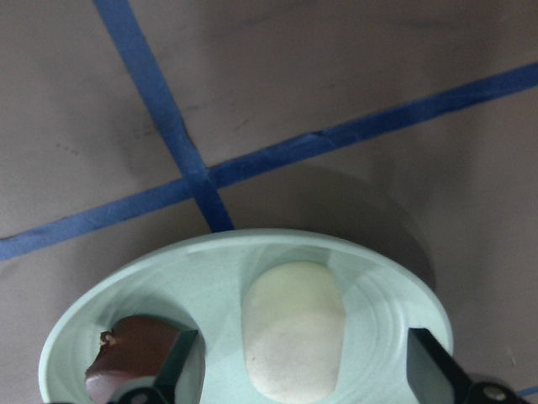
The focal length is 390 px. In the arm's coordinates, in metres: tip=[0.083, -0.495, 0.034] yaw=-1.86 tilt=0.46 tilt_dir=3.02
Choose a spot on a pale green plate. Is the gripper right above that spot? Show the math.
Pale green plate: pixel (193, 282)
Going straight down, the gripper lands at: (301, 343)
Error right in the picture ~ -0.045 m
Error up in the picture ~ 0.011 m
Picture right, in the arm's axes = (cos(yaw), sin(yaw)) = (cos(-1.86), sin(-1.86)) = (-0.285, -0.958)
Picture up, in the arm's axes = (-sin(yaw), cos(yaw)) = (0.958, -0.285)
Move = error right * picture right + error up * picture up = -0.045 * (-0.285, -0.958) + 0.011 * (0.958, -0.285) = (0.023, 0.040) m
New position = tip + move = (0.083, -0.495) + (0.023, 0.040) = (0.106, -0.455) m
Length of the move = sqrt(0.023**2 + 0.040**2) = 0.046 m
Lined up (within 0.02 m)? 0.046 >= 0.02, so no
